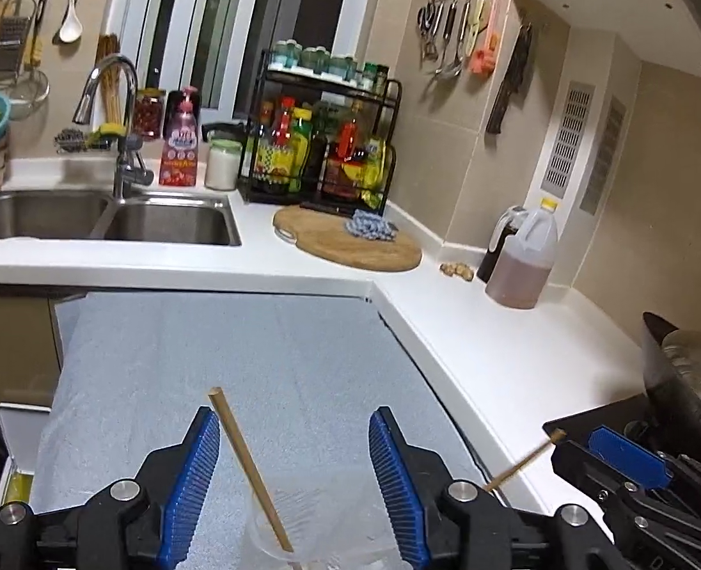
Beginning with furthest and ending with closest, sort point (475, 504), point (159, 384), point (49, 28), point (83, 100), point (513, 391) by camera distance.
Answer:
point (49, 28), point (83, 100), point (513, 391), point (159, 384), point (475, 504)

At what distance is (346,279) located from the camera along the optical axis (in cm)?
71.3

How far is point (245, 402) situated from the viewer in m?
0.44

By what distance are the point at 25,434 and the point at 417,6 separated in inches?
60.40

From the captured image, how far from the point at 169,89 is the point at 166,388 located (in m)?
0.97

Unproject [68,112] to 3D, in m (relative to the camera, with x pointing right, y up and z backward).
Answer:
(-0.755, 0.506, -0.805)

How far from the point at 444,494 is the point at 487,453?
41.3cm

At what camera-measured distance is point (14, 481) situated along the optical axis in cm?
54.8

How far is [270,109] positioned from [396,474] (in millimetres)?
1045

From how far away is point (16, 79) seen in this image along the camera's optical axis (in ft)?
2.23

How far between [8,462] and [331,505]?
80.9cm

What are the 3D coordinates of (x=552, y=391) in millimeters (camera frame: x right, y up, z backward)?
(329, -161, -553)

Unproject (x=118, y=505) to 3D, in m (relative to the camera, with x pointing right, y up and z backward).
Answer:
(-0.047, -0.046, -0.061)

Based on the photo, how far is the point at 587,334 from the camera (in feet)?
2.68

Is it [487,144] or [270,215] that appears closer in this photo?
[487,144]

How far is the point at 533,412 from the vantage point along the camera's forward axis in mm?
493

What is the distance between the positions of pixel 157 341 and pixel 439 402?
1.329 ft

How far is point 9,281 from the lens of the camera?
1.523ft

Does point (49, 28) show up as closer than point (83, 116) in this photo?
No

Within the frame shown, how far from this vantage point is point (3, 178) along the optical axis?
30.46 inches

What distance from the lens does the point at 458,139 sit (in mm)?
854

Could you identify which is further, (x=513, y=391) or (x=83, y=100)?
(x=83, y=100)

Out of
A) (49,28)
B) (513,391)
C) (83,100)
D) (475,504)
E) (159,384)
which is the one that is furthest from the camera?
(49,28)
